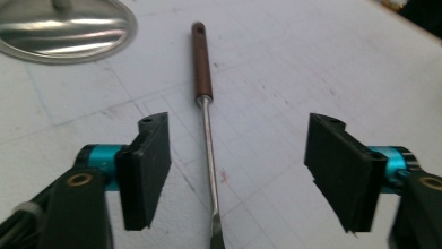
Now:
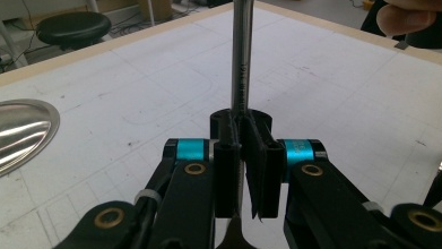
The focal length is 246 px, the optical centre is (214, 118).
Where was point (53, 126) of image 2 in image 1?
[132, 27]
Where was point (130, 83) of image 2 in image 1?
[203, 6]
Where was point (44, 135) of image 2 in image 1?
[124, 34]
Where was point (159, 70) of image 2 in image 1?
[231, 3]
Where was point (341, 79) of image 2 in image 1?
[401, 60]
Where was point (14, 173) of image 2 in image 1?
[101, 62]
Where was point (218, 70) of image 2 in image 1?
[289, 19]
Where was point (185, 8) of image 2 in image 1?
out of view
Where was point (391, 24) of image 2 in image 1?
moved
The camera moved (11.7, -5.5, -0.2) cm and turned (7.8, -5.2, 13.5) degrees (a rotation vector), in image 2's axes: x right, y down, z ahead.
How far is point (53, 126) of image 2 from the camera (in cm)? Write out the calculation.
In image 1: (132, 27)
Lens distortion: small
Corrected for the turn = (132, 27) rotated by (-7.8, 5.2, -13.5) degrees = (144, 83)
Shift in x = 144 - 53 = 91 px
Pixels from centre = 144 - 214 = -70 px
Depth = (focal length * move right - pixels from centre * move ahead) / shift = (246 * 11.7 - (-70) * (-0.2)) / 91 = (2878.2 - 14) / 91 = 2864.2 / 91 = 31.5 cm
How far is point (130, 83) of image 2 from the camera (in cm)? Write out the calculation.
In image 1: (203, 6)
Lens distortion: small
Corrected for the turn = (203, 6) rotated by (-7.8, 5.2, -13.5) degrees = (204, 47)
Shift in x = 204 - 130 = 74 px
Pixels from centre = 204 - 214 = -10 px
Depth = (focal length * move right - pixels from centre * move ahead) / shift = (246 * 11.7 - (-10) * (-0.2)) / 74 = (2878.2 - 2) / 74 = 2876.2 / 74 = 38.9 cm
